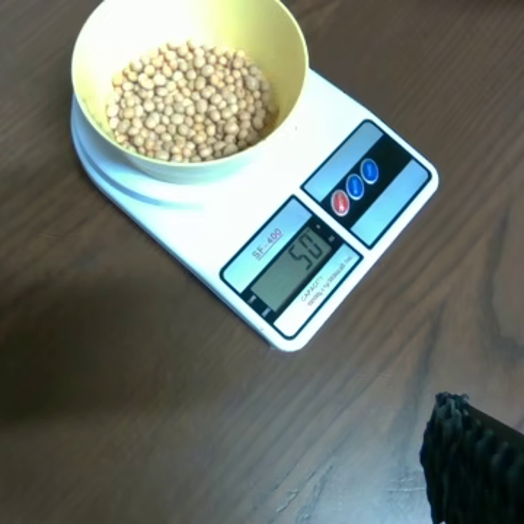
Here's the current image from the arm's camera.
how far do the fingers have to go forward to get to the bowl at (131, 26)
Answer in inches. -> Around 8.9 in
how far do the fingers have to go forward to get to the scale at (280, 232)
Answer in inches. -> Around 7.1 in
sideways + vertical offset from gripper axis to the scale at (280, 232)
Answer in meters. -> Right 0.042 m, down 0.032 m
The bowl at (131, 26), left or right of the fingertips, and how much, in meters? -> Left 0.042 m
